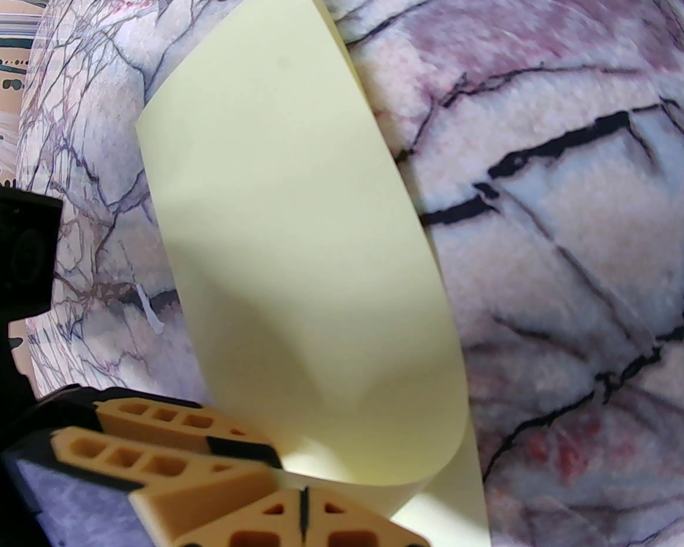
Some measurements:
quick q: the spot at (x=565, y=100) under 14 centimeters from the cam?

yes

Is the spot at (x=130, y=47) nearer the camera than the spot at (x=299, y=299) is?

no

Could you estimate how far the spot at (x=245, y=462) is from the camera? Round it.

9 centimeters

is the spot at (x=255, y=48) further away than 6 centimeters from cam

yes

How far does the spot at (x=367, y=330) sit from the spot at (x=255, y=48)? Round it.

9 centimeters

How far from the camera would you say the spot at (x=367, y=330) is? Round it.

10 centimeters

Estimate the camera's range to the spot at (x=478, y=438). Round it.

9 centimeters

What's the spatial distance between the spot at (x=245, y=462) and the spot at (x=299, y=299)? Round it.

5 centimeters

